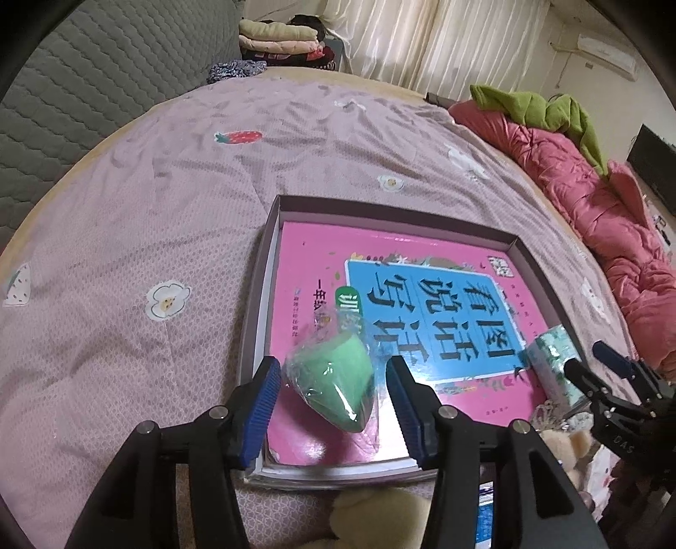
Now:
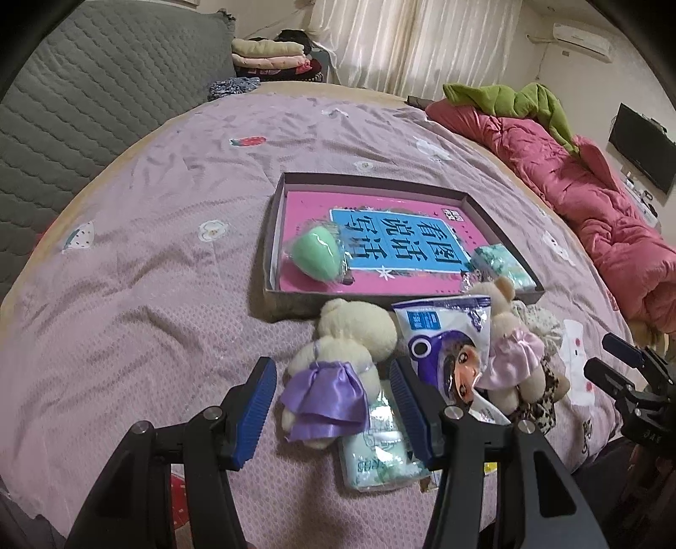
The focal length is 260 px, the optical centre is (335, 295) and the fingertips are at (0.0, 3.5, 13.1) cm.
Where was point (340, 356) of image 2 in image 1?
out of view
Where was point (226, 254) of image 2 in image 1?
[185, 349]
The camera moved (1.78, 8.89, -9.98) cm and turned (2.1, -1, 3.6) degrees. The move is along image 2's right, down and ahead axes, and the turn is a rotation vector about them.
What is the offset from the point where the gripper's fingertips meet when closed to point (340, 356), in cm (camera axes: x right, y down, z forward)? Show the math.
Match in image 1: out of view, so can't triangulate
Estimated depth ≈ 15.4 cm
Right of the camera = (x - centre x) * depth / focal length = (340 - 335) * 15.4 / 260 = 0.3 cm
Down from the camera = (y - centre y) * depth / focal length = (356 - 295) * 15.4 / 260 = 3.6 cm
From the fingertips = (right, down, depth) - fingertips = (0.3, 3.6, 15.4) - (0.0, 3.5, 13.1) = (0.3, 0.1, 2.3) cm
Between the fingers? no
